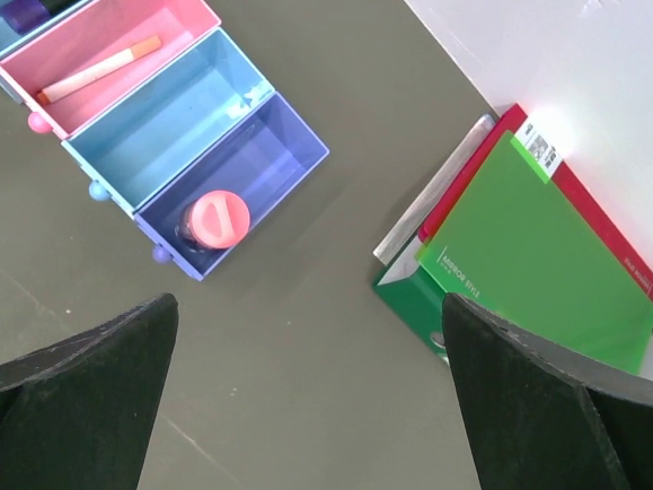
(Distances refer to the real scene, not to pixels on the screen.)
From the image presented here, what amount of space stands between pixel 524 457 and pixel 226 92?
0.44m

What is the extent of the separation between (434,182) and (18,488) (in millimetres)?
506

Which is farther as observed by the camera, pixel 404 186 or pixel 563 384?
pixel 404 186

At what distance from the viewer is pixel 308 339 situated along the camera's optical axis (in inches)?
18.25

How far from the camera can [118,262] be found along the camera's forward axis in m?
0.41

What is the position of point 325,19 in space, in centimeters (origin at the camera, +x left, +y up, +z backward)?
(0.1, 25.8, -50.1)

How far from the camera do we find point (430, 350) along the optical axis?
50.9cm

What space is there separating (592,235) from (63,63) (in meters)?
0.61

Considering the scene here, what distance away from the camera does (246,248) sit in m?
0.45

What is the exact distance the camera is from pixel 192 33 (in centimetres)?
43.7

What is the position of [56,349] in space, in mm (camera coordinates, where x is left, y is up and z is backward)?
(58, -22, -94)

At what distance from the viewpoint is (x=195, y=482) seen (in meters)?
0.41

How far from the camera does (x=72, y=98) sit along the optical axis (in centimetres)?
40.2

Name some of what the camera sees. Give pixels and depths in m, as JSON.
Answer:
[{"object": "pink highlighter", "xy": [213, 218], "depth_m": 0.311}, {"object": "large green binder", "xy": [535, 250], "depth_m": 0.491}, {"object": "pink box", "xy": [191, 7], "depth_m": 0.399}, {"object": "thin white pen", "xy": [100, 69], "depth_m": 0.406}, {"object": "purple box", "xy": [287, 159], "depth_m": 0.467}]

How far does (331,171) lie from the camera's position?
0.49 m

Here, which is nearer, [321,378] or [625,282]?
[321,378]

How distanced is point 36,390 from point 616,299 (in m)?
0.62

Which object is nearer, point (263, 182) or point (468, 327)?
point (468, 327)
